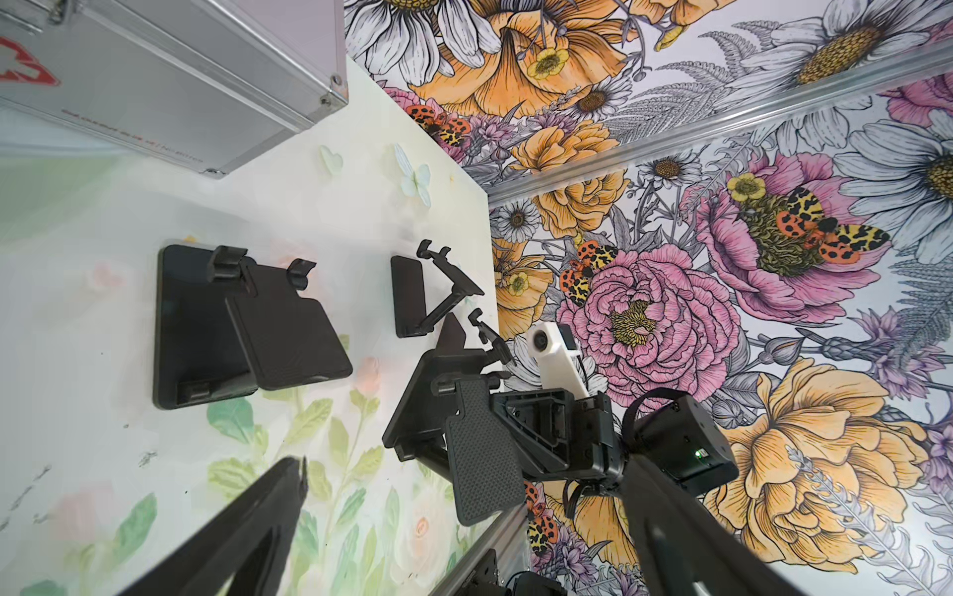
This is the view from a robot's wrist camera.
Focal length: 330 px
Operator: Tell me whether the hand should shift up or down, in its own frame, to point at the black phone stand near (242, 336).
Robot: down
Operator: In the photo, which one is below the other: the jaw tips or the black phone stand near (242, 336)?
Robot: the jaw tips
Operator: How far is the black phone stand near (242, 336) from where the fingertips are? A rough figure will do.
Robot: 17 centimeters
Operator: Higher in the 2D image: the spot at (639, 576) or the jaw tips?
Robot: the jaw tips
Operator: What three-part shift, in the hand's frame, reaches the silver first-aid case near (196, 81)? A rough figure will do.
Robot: left: 15 centimeters / up: 10 centimeters / forward: 16 centimeters
